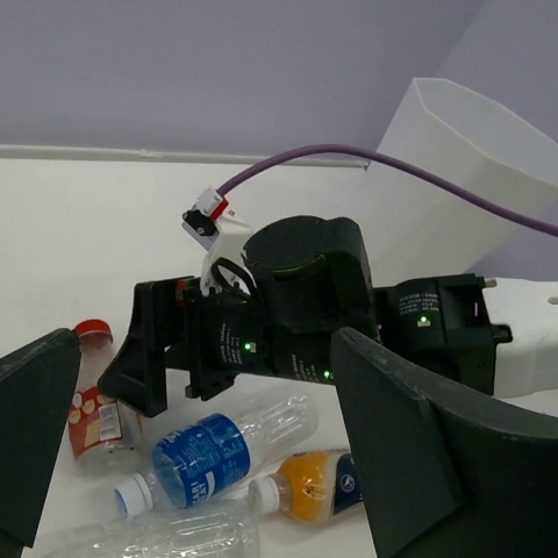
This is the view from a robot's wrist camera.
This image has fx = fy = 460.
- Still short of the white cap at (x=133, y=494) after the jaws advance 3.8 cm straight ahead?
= No
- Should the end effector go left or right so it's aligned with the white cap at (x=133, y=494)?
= left
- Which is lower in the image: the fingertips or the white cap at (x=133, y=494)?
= The white cap at (x=133, y=494)
